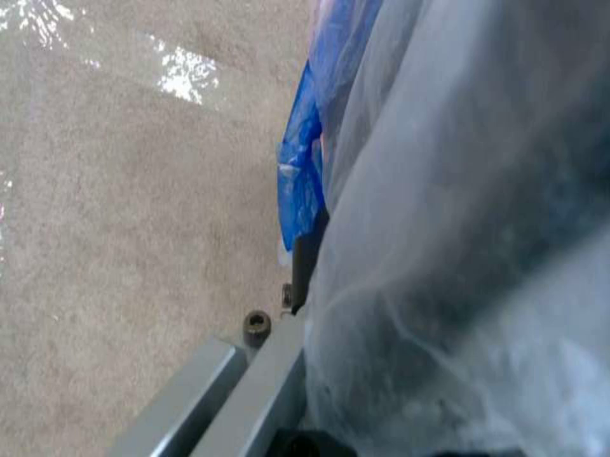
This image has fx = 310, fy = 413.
What distance separates the surface at (155, 175) from the camera (cm)? 35.6 cm
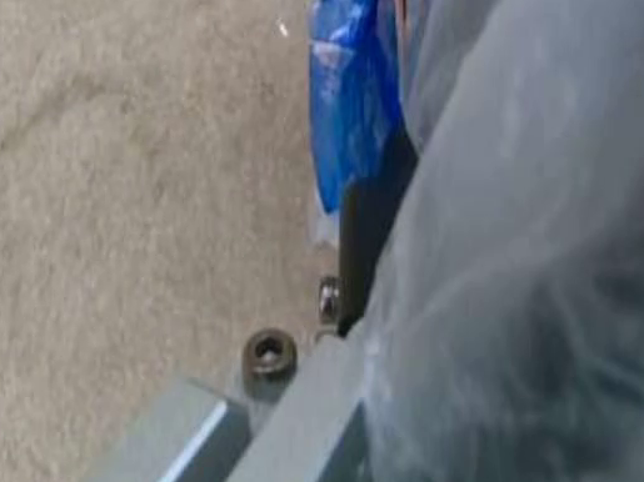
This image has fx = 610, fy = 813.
What distance separates the surface at (74, 226) from the camera (cm)? 29.9 cm
